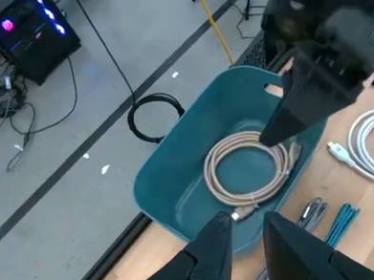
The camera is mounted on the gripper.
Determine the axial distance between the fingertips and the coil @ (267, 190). 0.343 m
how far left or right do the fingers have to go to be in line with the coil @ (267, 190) right: 0.068 m
